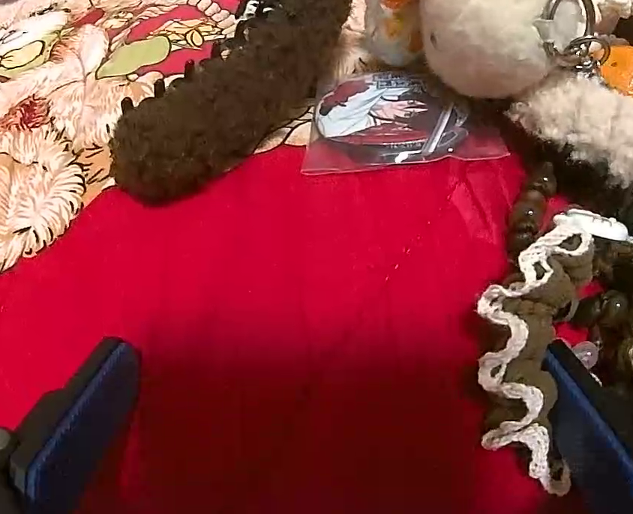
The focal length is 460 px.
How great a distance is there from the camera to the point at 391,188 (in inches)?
5.27

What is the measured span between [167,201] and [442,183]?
8.5 centimetres

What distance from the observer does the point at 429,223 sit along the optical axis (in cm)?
12.7

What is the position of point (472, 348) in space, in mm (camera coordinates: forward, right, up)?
(107, 38, -23)

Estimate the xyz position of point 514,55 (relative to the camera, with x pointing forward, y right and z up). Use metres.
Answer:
(0.116, 0.058, 0.058)

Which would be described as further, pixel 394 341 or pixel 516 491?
pixel 394 341

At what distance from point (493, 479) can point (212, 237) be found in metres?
0.097

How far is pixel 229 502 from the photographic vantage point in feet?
0.297

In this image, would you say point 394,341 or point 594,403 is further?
point 394,341

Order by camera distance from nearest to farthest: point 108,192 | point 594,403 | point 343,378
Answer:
point 594,403, point 343,378, point 108,192

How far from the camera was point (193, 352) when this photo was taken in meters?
0.111

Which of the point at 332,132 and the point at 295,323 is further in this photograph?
the point at 332,132

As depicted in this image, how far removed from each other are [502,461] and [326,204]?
0.277 ft

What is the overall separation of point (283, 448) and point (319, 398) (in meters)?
0.015

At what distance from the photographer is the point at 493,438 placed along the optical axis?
3.64 inches

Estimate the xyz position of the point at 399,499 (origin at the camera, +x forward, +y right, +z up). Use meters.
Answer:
(0.089, 0.017, -0.053)

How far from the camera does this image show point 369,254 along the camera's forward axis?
0.403 feet

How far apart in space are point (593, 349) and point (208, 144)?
0.400ft

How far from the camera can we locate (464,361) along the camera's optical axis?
4.14 inches

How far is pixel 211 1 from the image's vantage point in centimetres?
21.8

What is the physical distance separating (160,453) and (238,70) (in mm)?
112

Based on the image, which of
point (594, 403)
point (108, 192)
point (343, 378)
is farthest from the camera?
point (108, 192)

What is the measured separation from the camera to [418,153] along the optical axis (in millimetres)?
136
